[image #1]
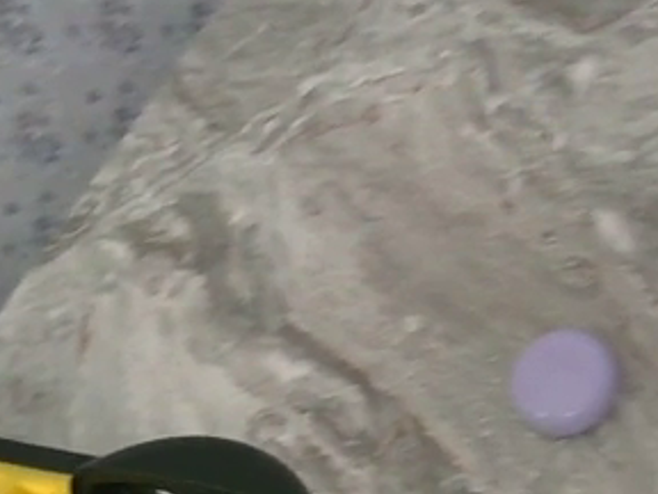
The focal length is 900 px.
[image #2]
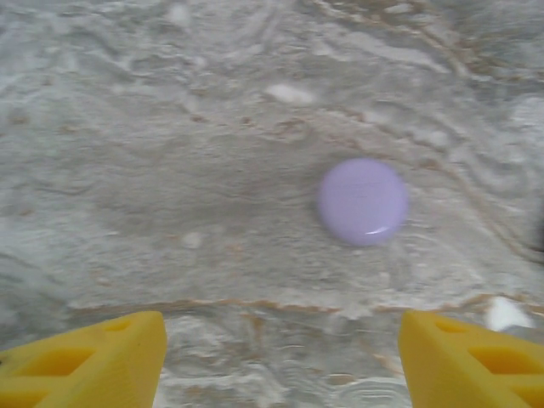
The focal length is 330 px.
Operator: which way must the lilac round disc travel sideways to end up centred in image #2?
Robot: left
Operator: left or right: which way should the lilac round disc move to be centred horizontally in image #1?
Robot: left
